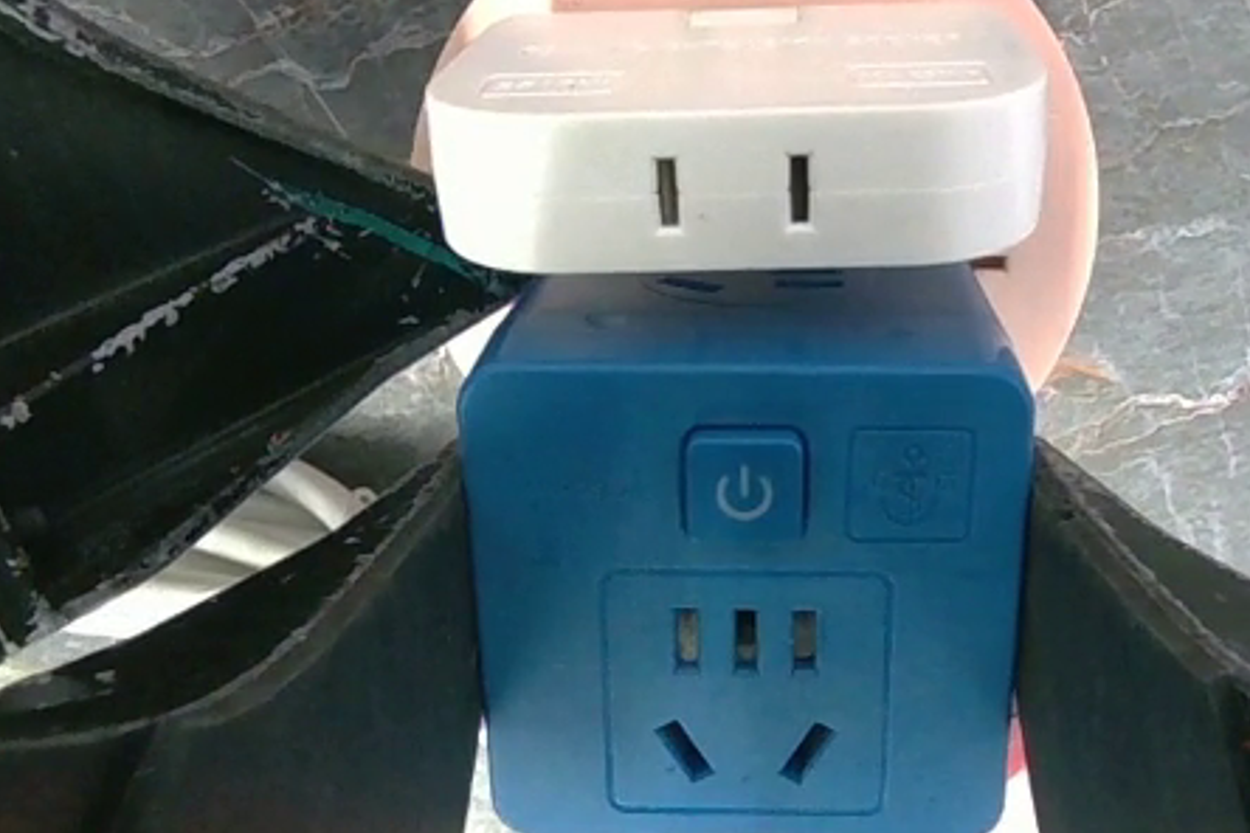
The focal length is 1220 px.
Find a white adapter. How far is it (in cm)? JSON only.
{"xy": [750, 136], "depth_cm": 11.2}
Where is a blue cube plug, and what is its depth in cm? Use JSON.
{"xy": [750, 434], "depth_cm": 11.8}
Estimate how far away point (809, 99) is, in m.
0.114
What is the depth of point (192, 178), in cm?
13.3
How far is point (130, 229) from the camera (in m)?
0.129
